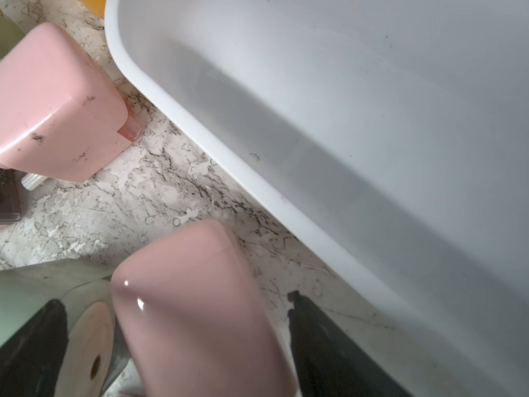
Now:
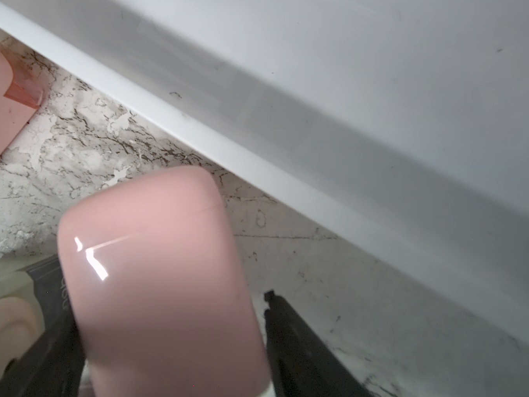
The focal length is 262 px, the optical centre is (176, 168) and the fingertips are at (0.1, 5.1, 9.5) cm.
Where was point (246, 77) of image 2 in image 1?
[319, 151]
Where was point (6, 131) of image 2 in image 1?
[107, 156]
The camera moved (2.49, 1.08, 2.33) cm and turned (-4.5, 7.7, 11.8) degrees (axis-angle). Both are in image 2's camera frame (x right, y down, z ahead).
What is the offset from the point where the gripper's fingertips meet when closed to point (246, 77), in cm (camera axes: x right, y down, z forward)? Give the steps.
Same point in image 1: (319, 151)
Lens distortion: small, but non-square pixels can throw off triangulation
Depth by eye ≈ 15.1 cm
Right of the camera ≈ 4.1 cm
Down from the camera ≈ -4.8 cm
Offset = (right, down, depth) - fingertips = (4.1, -4.8, 15.1) - (0.1, 5.1, 9.5) = (4.0, -9.9, 5.6) cm
Between the fingers? no
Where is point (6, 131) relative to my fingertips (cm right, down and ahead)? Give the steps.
Same point in image 1: (107, 156)
Lens distortion: small
Corrected for the turn = (107, 156) rotated by (4.5, -7.7, -11.8) degrees = (64, 153)
Shift in x = 64 - 6 = 58 px
Pixels from centre = 64 - 176 = -112 px
Depth = (focal length · move right - pixels from centre · move ahead) / shift = (262 · 2.49 - (-112) · 2.33) / 58 = (652.38 - (-260.96)) / 58 = 913.34 / 58 = 15.7 cm
Right of the camera ≈ -10.1 cm
Down from the camera ≈ -2.0 cm
Offset = (right, down, depth) - fingertips = (-10.1, -2.0, 15.7) - (0.1, 5.1, 9.5) = (-10.2, -7.1, 6.2) cm
Between the fingers? no
